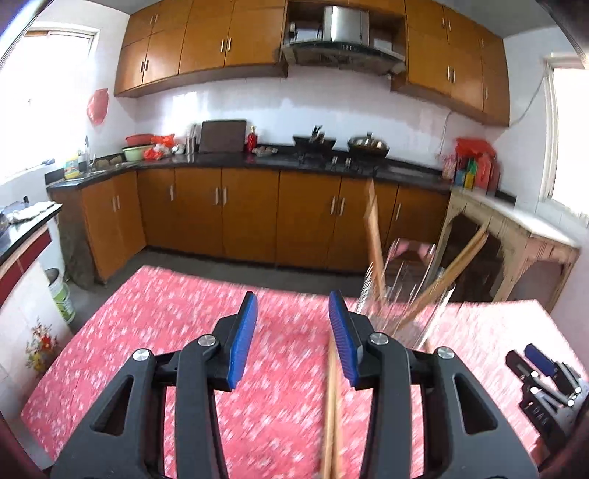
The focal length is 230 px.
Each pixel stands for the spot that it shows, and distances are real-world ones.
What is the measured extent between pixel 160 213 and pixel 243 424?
1728 millimetres

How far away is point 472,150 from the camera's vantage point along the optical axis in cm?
142.7

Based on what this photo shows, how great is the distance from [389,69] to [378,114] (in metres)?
0.44

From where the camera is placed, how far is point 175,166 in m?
1.39

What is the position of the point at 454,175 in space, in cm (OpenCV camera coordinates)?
(146.4, -58.1, 163.5)

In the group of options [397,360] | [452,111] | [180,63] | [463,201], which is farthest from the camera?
[452,111]

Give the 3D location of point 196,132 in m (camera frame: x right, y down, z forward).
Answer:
(-0.903, -0.992, 1.799)

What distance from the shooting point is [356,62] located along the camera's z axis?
1.28m

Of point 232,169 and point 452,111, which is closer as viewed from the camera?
point 232,169

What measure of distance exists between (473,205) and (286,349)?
4.208 ft

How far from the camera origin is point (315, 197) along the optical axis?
141.5cm

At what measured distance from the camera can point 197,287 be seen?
1.485 ft

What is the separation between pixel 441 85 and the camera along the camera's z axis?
44.73 inches

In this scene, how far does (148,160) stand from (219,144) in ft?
2.13

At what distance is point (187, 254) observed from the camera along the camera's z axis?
5.723ft

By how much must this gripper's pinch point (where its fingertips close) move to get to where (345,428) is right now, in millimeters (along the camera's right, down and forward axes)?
(68, 211, 83)

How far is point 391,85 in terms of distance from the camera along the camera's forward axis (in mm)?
1492

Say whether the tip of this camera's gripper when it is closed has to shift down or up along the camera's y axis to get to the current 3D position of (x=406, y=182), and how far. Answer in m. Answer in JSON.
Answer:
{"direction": "up", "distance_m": 0.402}

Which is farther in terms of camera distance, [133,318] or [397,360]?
[133,318]

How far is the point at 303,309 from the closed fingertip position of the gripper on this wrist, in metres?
0.32

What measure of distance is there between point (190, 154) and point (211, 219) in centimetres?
68.9

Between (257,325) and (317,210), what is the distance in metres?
1.14

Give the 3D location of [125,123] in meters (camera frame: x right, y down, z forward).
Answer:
(-1.766, -1.211, 1.655)

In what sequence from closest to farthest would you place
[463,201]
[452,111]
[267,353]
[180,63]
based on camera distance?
[267,353], [463,201], [180,63], [452,111]

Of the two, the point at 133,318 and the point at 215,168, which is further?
the point at 215,168

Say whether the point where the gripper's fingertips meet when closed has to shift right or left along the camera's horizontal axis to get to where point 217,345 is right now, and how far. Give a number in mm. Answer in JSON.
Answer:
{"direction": "left", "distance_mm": 26}

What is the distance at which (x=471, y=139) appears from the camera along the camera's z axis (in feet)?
4.97
